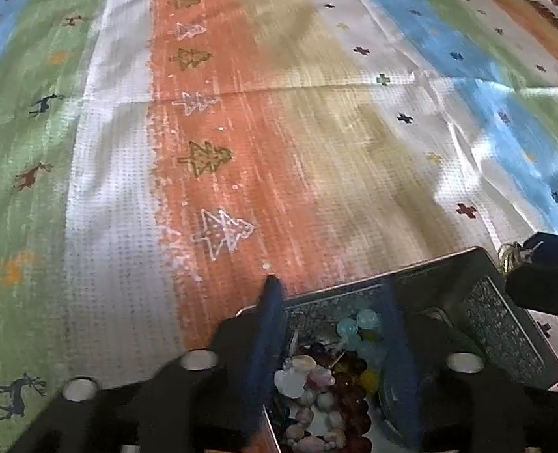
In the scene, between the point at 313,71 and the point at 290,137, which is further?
the point at 313,71

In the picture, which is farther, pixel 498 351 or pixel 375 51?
pixel 375 51

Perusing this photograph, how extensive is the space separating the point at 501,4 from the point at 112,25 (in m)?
0.75

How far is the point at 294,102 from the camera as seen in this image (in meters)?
0.35

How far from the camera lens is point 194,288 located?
239 millimetres

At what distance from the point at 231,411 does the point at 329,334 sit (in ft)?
0.51

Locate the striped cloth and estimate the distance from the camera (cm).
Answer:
[227,99], 34.0 cm

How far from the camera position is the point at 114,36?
1.235 ft

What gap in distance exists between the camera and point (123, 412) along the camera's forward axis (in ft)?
0.23

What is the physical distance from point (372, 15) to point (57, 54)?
0.40 metres

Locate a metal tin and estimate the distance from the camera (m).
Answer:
[514,334], 0.179 m

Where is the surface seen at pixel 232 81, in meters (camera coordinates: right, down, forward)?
(-0.046, -0.134, 0.356)

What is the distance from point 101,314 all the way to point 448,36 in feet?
1.76

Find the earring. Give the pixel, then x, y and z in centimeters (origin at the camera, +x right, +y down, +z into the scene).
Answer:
[510, 259], at (8.5, 1.4, 13.1)

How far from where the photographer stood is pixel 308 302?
180 millimetres

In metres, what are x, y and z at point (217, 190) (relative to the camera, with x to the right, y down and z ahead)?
(-0.044, -0.025, 0.284)

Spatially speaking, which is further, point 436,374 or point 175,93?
point 175,93

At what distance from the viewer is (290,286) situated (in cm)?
24.9

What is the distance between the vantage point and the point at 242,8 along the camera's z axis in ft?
1.45

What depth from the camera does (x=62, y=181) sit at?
263mm
